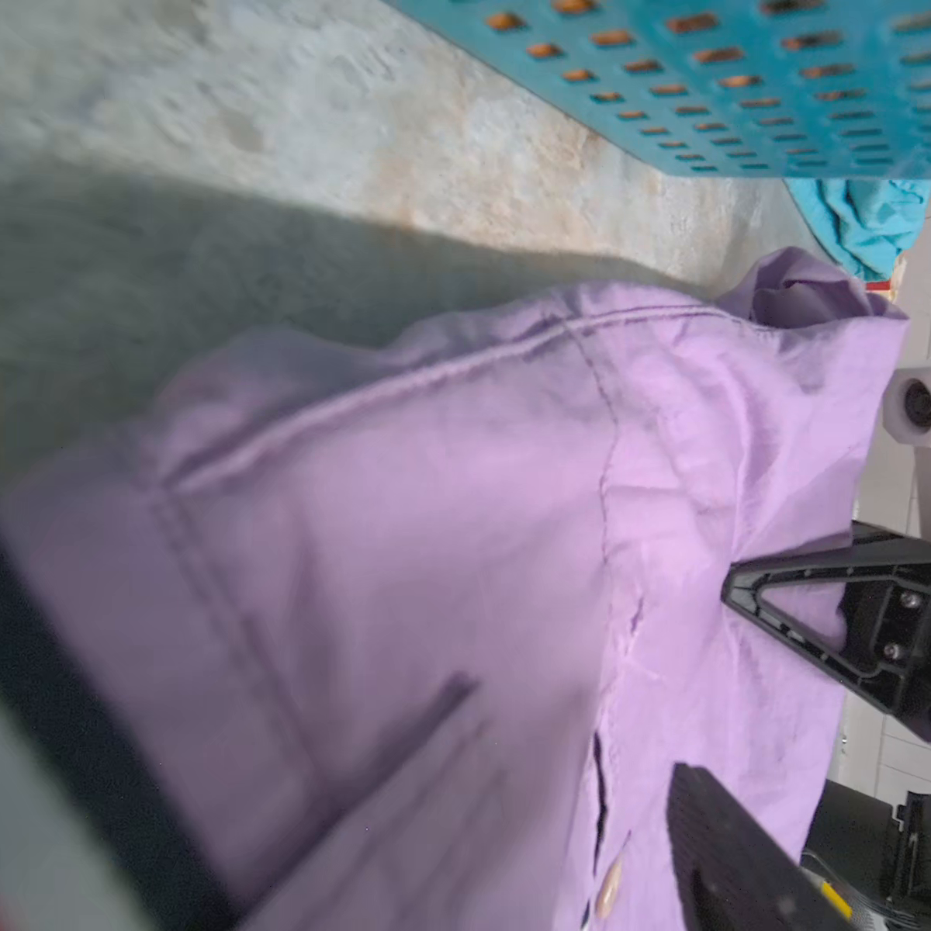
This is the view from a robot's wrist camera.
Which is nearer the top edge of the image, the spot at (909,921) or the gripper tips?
the gripper tips

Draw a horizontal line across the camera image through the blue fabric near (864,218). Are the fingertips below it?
yes

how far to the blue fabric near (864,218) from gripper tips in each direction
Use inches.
right 8.2 inches / up 2.9 inches / forward 10.9 inches

